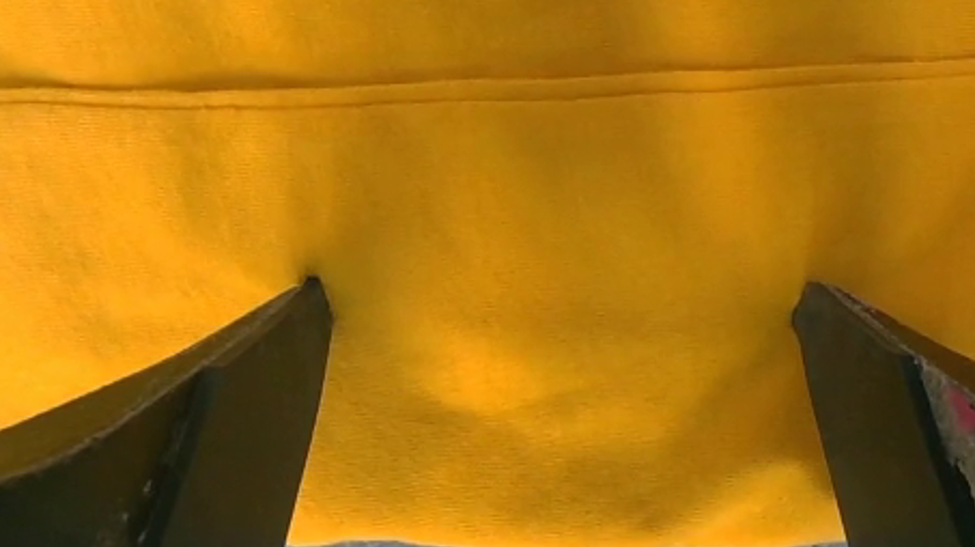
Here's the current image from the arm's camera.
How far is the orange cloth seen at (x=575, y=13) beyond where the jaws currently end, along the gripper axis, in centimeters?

3.1 centimeters in the pointing direction.

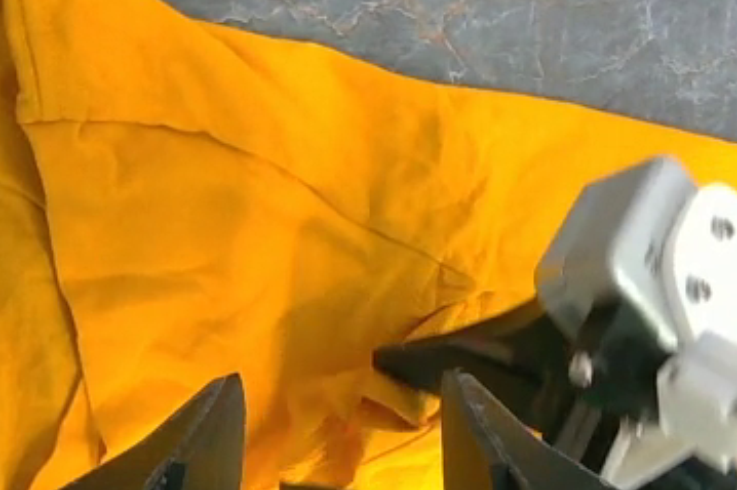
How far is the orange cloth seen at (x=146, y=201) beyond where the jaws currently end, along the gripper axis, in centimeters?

11.0 centimeters in the pointing direction.

